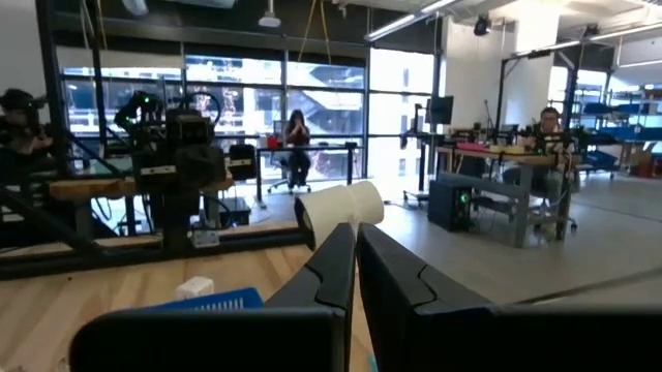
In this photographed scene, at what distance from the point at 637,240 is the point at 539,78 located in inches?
89.11

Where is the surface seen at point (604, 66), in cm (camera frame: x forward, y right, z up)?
(460.0, 378.8, 159.8)

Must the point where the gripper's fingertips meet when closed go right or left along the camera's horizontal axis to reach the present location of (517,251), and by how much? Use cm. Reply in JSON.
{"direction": "right", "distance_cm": 158.9}

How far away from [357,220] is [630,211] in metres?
4.971

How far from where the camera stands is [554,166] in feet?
9.651

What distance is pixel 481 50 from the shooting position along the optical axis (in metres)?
4.585

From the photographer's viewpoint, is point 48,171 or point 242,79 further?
point 242,79

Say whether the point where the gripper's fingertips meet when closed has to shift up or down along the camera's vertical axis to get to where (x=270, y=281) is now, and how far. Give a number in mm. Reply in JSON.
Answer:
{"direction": "down", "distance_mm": 156}

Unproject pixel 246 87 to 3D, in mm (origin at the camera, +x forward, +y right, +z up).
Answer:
(4218, -1031, 1195)

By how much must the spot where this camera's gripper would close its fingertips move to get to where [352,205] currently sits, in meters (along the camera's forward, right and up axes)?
(0.511, 0.031, -0.022)

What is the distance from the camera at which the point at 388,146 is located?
4958mm

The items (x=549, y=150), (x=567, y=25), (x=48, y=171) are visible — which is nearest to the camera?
(x=48, y=171)

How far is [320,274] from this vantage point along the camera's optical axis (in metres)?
0.071

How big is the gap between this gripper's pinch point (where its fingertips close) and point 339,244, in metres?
0.023

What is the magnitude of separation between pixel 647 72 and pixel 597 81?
0.599 meters

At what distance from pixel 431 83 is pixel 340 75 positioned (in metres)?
1.426

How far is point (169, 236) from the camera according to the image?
0.674 meters

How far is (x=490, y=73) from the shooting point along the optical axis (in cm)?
458.6

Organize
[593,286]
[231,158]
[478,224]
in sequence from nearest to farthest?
[231,158] < [593,286] < [478,224]

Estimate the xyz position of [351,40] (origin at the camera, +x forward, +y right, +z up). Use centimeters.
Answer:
(454.5, 29.5, 191.7)

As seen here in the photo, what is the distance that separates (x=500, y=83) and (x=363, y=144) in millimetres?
2025

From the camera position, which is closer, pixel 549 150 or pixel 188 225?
pixel 188 225

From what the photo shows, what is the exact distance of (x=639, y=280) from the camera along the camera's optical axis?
2357mm

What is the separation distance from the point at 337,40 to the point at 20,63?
3.305 metres

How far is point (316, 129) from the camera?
4599mm

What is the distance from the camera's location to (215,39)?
3.943 m

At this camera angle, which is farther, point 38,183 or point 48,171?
point 48,171
